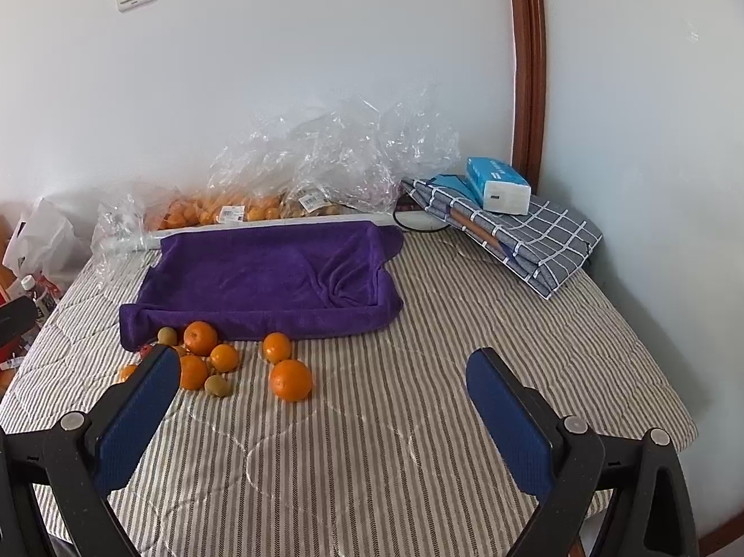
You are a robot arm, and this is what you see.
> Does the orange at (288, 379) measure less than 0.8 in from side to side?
No.
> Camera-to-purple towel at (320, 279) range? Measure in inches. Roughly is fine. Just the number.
19
